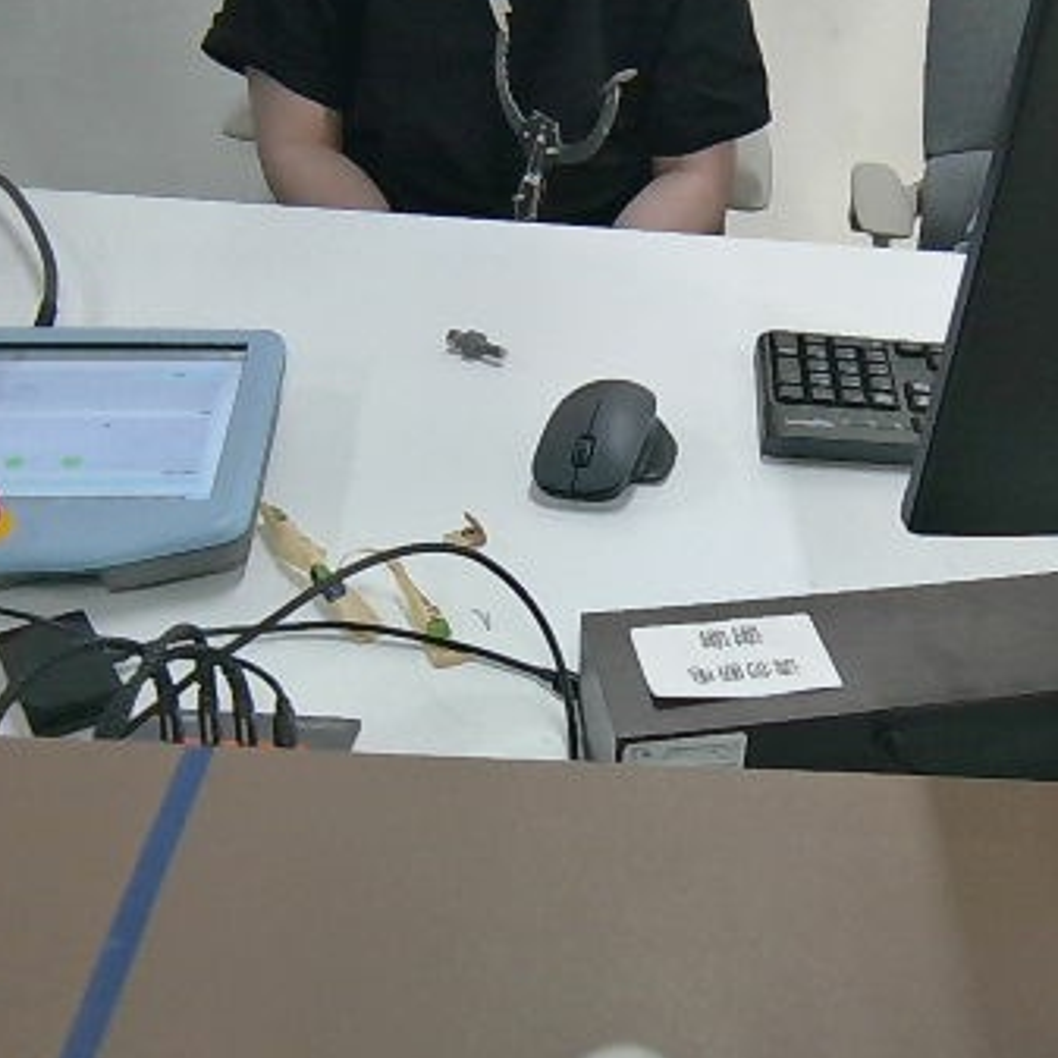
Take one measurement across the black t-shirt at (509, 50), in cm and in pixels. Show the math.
Actual size: about 54.3 cm
Endpoints: (205, 50), (758, 50)
Size in pixels = 758 - 205 = 553 px
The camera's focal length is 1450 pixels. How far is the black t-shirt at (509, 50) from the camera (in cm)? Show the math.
Distance from the camera = focal length * actual size / size in pixels = 1450 * 54.3 / 553 = 142.4 cm
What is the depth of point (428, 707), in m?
0.664
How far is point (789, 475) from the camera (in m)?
0.842
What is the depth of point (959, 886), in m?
0.465
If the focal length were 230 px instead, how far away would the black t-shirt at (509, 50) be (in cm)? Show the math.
Distance from the camera = focal length * actual size / size in pixels = 230 * 54.3 / 553 = 22.6 cm
